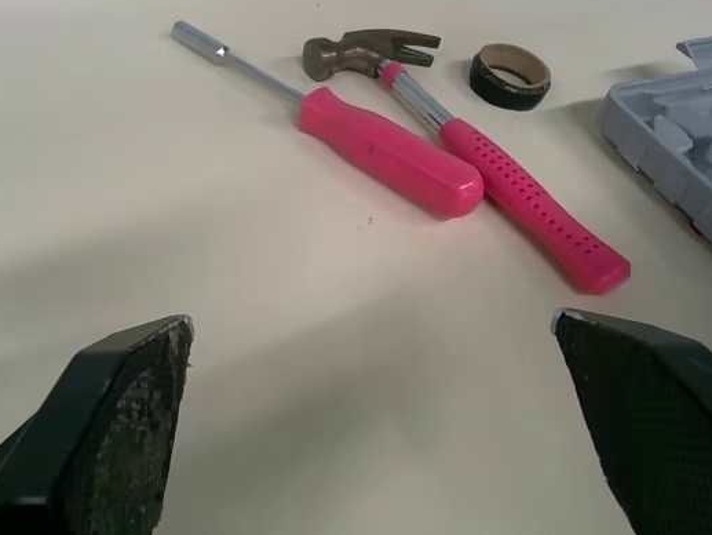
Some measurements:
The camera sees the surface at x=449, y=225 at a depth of 0.216 metres.
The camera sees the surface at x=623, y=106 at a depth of 0.267 metres.
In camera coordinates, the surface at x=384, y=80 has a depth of 0.262 metres.
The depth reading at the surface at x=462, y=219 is 0.217 metres.
